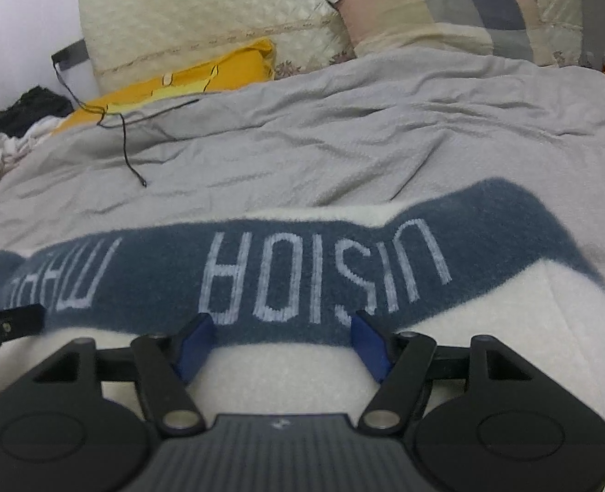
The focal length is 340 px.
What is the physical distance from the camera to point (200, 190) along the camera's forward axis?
0.395 metres

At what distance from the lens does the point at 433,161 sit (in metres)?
0.352

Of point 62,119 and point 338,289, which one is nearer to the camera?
point 338,289

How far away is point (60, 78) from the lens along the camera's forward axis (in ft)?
3.000

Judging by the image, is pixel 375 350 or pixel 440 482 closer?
pixel 440 482

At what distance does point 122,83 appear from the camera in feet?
2.921

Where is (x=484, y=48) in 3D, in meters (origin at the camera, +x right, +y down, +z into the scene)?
(0.490, -0.517, 0.699)

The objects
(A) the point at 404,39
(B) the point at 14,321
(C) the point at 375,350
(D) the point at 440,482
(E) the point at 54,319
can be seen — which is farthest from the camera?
(A) the point at 404,39

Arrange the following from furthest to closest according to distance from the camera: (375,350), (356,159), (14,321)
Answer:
(356,159) > (14,321) > (375,350)

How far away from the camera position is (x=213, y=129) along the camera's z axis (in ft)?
1.765

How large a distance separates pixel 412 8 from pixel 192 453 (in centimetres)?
96.9

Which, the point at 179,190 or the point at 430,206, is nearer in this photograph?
the point at 430,206

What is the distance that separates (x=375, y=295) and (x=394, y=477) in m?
0.114

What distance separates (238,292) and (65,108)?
1262 mm

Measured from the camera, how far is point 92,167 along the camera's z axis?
1.679ft

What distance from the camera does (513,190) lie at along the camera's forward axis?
164 millimetres

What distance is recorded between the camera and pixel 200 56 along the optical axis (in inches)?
34.20

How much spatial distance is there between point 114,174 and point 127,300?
0.417 metres

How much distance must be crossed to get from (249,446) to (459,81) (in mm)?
678

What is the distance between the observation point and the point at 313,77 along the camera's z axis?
1.894 feet

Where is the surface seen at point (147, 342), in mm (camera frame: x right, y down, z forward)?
(-43, 27, 86)

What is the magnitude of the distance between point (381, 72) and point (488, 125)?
0.828 feet

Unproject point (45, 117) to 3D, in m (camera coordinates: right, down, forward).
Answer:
(-0.847, -0.425, 0.832)
